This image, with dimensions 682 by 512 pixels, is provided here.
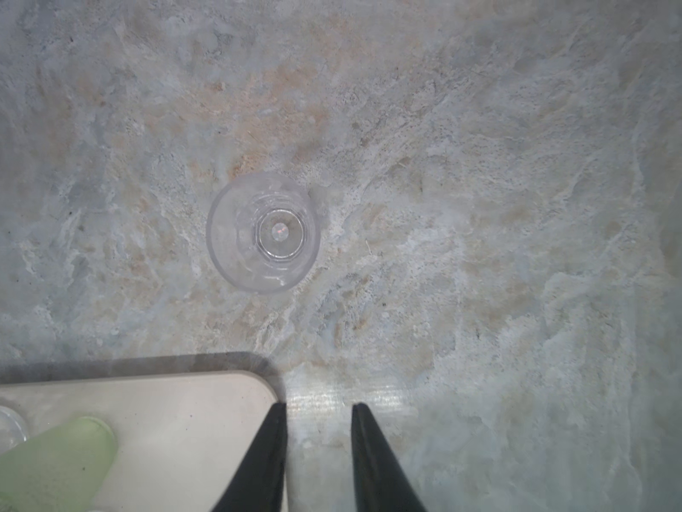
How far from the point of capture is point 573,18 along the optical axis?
0.228 metres

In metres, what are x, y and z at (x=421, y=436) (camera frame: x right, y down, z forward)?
(0.066, 0.141, 0.246)

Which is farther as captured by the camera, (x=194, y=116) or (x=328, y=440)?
(x=328, y=440)

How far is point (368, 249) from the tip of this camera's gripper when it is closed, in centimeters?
15.2

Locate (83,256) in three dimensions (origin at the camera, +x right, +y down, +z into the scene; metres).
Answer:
(-0.214, 0.000, 0.221)

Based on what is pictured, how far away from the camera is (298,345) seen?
0.235 metres

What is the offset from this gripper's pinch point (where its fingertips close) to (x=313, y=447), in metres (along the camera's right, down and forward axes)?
(-0.016, 0.102, 0.148)

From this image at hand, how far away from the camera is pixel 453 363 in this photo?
0.243 m

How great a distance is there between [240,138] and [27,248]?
0.198m

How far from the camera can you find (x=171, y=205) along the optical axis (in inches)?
8.76

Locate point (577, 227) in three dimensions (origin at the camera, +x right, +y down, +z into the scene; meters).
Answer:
(0.184, -0.021, 0.239)

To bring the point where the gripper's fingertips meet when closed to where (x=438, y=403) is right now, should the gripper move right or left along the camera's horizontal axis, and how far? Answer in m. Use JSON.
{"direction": "right", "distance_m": 0.088}

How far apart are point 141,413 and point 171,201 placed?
0.554 feet

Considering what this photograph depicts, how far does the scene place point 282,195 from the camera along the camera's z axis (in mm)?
227

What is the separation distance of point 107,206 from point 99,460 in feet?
0.614

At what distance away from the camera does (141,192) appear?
0.221 m

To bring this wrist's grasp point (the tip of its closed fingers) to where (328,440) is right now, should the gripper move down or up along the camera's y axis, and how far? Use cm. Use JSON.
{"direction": "down", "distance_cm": 9.5}

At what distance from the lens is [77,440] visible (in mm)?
201

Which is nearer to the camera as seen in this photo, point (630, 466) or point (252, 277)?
point (252, 277)

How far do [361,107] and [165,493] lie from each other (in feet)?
1.131

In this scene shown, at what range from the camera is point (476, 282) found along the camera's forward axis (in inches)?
9.40

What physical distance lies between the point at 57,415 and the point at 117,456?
0.200 feet

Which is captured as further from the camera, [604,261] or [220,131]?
[604,261]

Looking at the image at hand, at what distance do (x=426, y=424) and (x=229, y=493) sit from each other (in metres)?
0.226

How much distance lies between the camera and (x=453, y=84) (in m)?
0.227
